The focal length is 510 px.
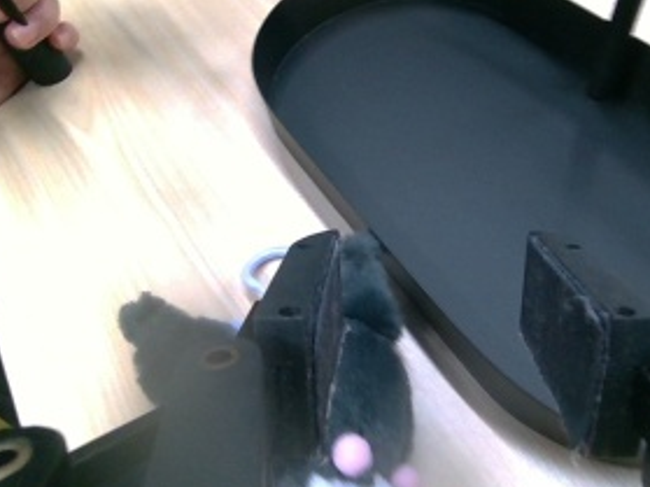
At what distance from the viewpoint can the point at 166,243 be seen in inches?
9.38

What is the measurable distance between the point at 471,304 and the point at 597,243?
0.059m

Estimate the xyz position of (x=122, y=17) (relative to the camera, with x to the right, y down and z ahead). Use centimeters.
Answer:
(-13.0, -14.7, 34.5)

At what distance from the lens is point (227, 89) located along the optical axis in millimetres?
288

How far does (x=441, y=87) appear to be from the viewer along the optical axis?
0.849 feet

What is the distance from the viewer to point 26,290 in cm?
23.8

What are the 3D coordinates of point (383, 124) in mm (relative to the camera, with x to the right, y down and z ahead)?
(30, -60, 252)

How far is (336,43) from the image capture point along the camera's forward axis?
0.958ft

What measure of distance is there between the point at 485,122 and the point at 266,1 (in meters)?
0.173

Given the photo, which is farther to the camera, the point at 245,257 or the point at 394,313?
the point at 245,257

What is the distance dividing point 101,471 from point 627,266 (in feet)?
0.630

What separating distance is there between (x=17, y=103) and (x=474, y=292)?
28.0 cm

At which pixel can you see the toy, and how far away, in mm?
[366,346], 161 mm

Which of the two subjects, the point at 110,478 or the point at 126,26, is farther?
the point at 126,26

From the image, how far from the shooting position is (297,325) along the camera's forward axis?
73mm

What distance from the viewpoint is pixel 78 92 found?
1.014 ft

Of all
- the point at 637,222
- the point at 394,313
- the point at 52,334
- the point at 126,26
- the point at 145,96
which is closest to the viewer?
the point at 394,313

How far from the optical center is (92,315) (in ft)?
0.737

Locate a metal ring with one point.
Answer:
(255, 269)
